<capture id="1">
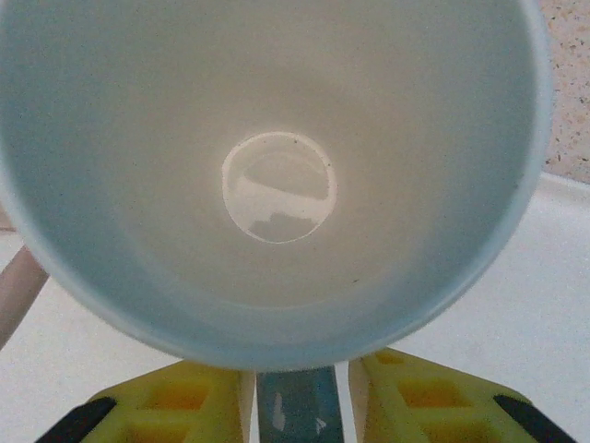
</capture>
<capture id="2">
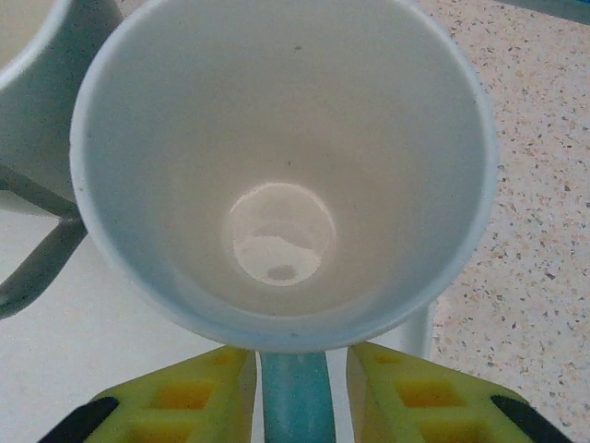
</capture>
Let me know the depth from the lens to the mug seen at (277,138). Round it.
5 inches

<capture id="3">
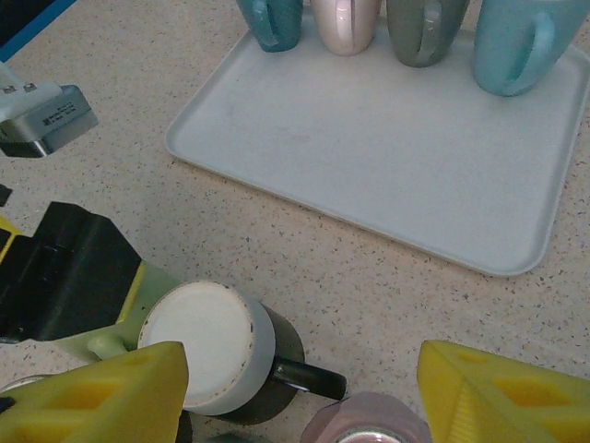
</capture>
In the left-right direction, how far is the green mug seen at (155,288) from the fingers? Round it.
4 inches left

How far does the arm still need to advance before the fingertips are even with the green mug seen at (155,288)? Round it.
5 inches

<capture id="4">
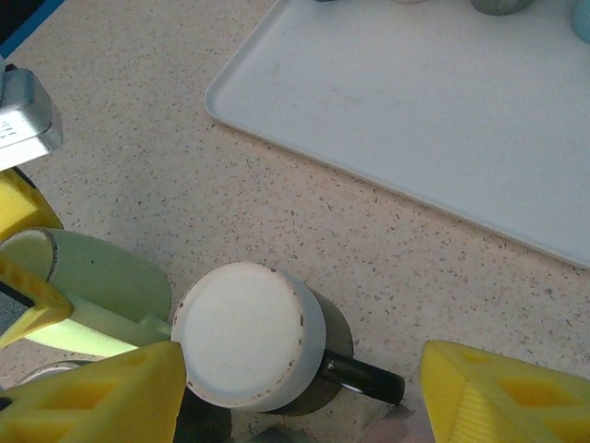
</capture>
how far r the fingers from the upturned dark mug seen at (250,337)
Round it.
3 inches

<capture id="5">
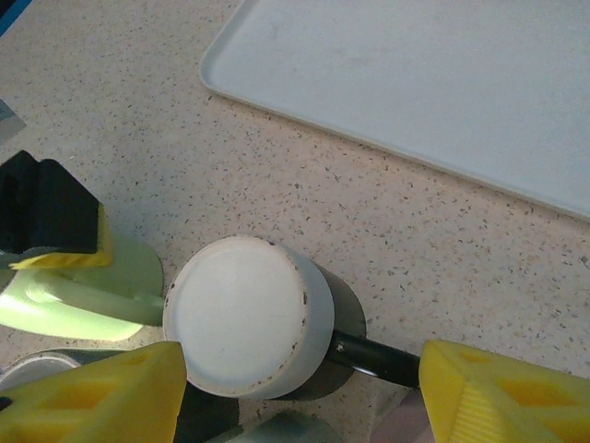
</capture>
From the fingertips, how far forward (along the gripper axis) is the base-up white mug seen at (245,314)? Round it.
2 inches

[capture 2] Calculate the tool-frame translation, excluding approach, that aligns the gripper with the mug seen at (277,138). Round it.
0 inches left, 2 inches up

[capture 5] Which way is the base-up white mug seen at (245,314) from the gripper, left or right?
left

